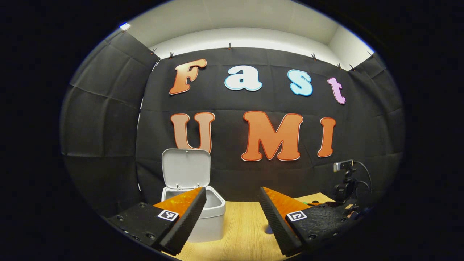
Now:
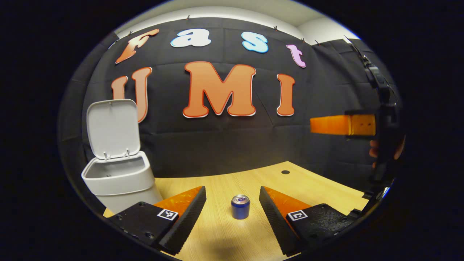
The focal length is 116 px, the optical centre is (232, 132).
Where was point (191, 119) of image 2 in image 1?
[248, 161]
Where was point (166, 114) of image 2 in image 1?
[227, 155]
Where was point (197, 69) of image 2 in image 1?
[254, 119]
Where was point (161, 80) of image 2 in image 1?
[222, 125]
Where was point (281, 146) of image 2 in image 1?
[316, 182]
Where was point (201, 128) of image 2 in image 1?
[254, 168]
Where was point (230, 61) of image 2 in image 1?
[281, 109]
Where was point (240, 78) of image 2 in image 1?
[290, 127]
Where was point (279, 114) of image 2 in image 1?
[319, 156]
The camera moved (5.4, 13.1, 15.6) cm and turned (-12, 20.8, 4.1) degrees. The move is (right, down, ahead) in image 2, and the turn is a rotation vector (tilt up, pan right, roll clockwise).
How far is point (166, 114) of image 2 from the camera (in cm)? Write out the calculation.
In image 1: (227, 155)
Lens distortion: too large to triangulate
Depth: about 51.3 cm
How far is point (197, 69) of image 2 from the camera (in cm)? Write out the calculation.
In image 1: (254, 119)
Lens distortion: too large to triangulate
Depth: about 49.0 cm
